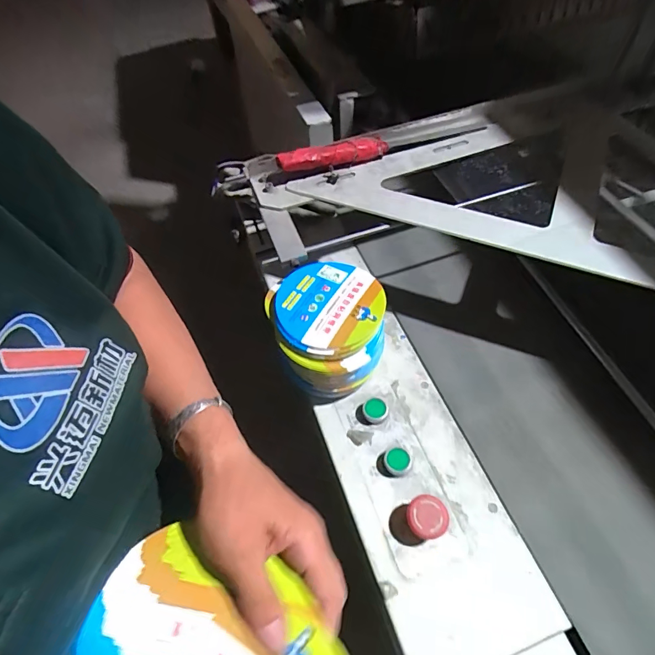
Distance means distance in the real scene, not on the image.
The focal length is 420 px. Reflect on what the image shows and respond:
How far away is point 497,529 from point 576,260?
10.80 inches

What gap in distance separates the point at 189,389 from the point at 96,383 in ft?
0.373

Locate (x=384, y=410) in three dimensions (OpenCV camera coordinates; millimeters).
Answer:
(62, 90, 458)

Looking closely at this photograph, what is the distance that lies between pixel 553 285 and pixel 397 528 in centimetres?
30.2

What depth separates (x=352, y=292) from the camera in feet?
1.441

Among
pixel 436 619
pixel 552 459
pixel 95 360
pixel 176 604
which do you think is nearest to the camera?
pixel 95 360

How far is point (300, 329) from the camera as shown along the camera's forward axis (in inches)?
16.46

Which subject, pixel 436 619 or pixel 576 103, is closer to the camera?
pixel 436 619

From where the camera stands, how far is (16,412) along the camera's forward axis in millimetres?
175

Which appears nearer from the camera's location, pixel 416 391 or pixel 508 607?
pixel 508 607

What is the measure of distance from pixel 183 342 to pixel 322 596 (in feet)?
0.674

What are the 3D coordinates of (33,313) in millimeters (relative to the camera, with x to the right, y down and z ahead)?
(-133, -6, 193)

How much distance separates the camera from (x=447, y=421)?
1.525 feet

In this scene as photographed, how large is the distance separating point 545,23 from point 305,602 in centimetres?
73.2

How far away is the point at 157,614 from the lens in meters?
0.241

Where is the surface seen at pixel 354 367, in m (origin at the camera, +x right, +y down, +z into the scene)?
(0.027, 0.040, 0.421)

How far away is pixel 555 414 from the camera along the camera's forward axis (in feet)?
1.515

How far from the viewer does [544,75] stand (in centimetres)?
72.8

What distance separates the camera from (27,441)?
0.177 meters

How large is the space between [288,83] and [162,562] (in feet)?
2.259

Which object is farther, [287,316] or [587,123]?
[587,123]

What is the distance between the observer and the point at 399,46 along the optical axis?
0.569 meters

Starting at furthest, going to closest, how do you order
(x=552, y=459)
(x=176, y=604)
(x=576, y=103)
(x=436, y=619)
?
(x=576, y=103) → (x=552, y=459) → (x=436, y=619) → (x=176, y=604)
